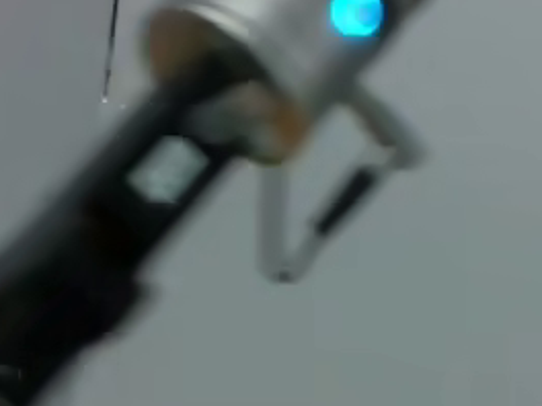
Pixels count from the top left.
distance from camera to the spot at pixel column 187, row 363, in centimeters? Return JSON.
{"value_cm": 89.9}

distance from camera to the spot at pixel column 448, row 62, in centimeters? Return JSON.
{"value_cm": 90.0}

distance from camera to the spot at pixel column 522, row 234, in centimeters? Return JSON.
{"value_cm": 88.9}

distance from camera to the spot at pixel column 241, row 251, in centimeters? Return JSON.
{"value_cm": 90.2}

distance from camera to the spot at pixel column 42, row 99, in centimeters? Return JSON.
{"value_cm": 82.8}

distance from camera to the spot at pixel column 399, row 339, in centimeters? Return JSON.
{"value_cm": 88.8}

